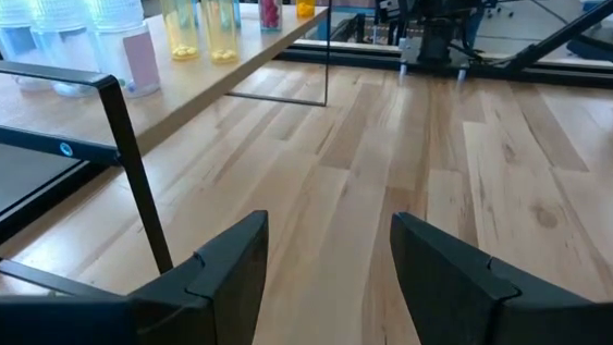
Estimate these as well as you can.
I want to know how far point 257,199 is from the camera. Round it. 36 cm
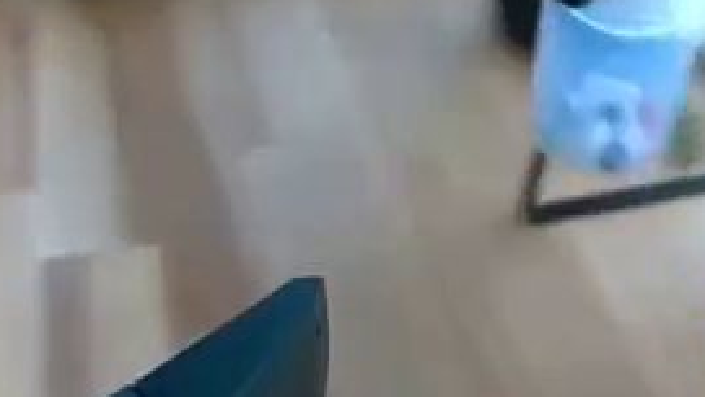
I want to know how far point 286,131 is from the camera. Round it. 40 cm
